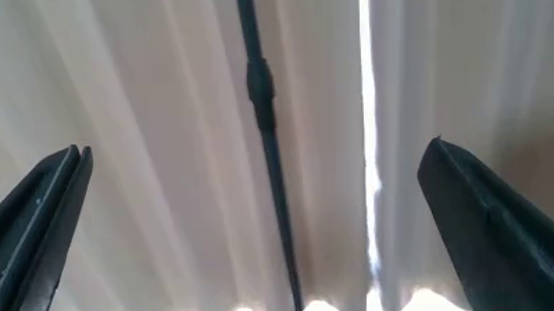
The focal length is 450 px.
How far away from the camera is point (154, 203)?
89.9cm

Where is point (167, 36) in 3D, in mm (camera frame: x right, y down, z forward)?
(-178, -191, 724)

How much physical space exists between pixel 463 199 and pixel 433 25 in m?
0.645

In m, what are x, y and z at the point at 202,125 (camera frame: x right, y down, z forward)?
(-0.141, -0.055, 0.832)

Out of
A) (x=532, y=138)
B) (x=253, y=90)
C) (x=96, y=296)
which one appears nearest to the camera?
(x=253, y=90)

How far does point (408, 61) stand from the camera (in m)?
0.730

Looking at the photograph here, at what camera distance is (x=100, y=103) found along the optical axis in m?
0.763

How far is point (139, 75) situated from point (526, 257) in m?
0.696

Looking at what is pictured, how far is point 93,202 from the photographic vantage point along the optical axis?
0.909 meters

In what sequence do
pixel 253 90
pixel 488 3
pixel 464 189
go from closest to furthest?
1. pixel 464 189
2. pixel 253 90
3. pixel 488 3

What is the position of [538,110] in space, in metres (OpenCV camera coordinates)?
(0.432, -0.074, 0.824)

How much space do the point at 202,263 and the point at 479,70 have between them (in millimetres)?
676

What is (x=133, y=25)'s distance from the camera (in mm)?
688

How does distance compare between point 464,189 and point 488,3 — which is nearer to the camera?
point 464,189

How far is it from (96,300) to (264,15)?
0.842 m

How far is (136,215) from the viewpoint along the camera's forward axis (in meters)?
0.954

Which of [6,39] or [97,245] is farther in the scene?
[97,245]

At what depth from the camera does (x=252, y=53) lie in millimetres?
537

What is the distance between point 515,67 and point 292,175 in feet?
1.376

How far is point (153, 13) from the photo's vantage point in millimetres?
694

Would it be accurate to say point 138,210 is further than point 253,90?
Yes

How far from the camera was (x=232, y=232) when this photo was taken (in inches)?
39.88

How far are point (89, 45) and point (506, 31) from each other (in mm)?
634
